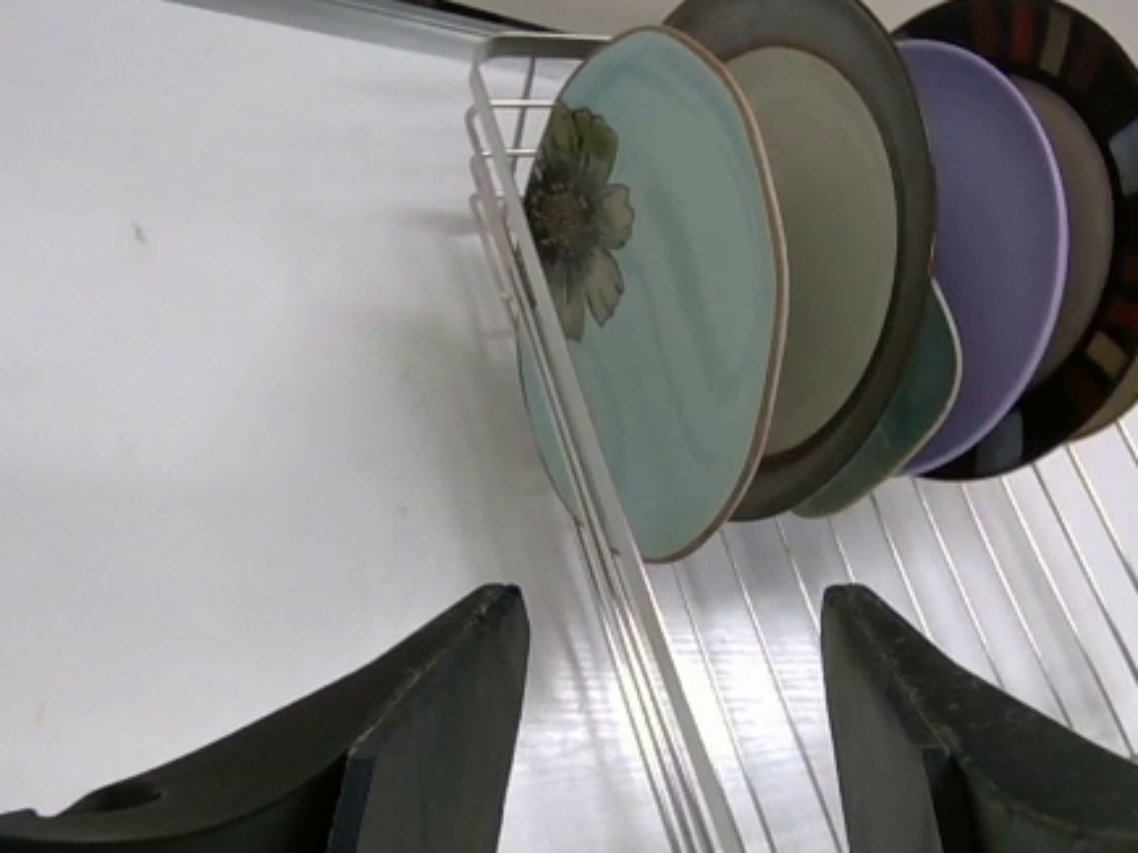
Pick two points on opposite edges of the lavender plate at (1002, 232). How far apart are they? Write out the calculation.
Actual size ≈ 15.5 cm
Edges: (982, 58), (985, 433)
Size in pixels = √((985 - 982)² + (433 - 58)²) = 375 px
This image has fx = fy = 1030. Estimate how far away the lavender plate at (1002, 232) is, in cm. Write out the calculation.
Distance = focal length · actual size / size in pixels = 1030 · 15.5 / 375 = 42.6 cm
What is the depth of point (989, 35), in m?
0.46
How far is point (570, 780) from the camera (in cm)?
42.3
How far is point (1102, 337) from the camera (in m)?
0.43
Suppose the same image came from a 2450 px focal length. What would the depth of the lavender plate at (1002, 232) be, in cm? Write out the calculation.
Distance = focal length · actual size / size in pixels = 2450 · 15.5 / 375 = 101.3 cm
